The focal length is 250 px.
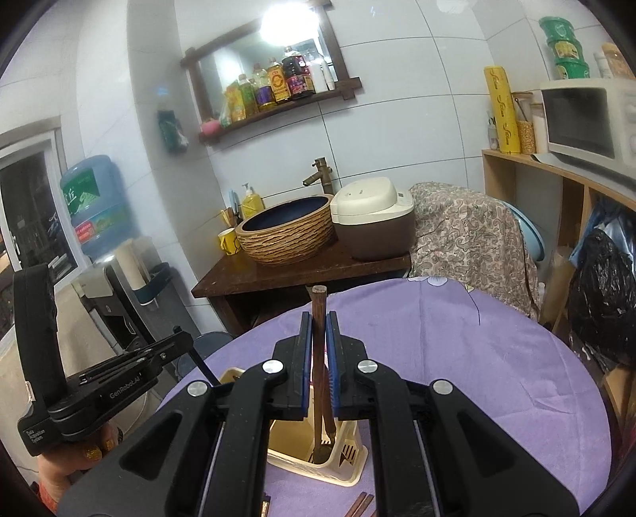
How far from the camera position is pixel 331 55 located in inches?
29.78

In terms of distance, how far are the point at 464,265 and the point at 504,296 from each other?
9.07 inches

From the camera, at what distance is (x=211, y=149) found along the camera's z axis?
1.046m

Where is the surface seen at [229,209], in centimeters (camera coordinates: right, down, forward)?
(-42.9, -23.2, 111.5)

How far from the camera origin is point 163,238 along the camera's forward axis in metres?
0.834

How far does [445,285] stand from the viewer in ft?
1.490

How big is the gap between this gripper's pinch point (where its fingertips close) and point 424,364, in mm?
286

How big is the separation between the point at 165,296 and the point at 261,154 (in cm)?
76.1

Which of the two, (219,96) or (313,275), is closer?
(313,275)

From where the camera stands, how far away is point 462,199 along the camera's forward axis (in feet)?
1.921

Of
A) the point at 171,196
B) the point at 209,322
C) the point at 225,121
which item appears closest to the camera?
the point at 171,196

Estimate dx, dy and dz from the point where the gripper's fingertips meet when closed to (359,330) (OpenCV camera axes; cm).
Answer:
(7.5, 9.8, 30.5)

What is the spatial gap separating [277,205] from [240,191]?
247 mm

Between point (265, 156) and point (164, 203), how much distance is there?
0.499m

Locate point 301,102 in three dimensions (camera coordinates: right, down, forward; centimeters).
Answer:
(-6.6, -61.6, 83.0)

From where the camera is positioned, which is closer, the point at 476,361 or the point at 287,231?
the point at 476,361

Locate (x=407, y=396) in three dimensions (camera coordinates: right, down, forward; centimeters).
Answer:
(2.7, 4.1, 6.1)

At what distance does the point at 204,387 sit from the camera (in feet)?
0.209

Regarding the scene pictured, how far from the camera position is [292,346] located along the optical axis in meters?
0.092

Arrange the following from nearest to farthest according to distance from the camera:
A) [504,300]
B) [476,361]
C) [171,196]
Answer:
[476,361], [504,300], [171,196]

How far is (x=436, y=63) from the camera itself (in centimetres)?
71.0

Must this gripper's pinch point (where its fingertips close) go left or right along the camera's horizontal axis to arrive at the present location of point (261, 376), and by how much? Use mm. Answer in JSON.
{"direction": "left", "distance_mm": 20}

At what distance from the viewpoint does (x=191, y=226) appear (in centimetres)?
91.6

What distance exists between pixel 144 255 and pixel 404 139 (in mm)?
1167

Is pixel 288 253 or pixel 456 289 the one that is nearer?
pixel 456 289

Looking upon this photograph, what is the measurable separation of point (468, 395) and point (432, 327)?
14.6cm

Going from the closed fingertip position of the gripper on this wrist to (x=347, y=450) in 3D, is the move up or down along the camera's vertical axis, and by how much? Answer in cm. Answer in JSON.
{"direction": "down", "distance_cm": 13.7}
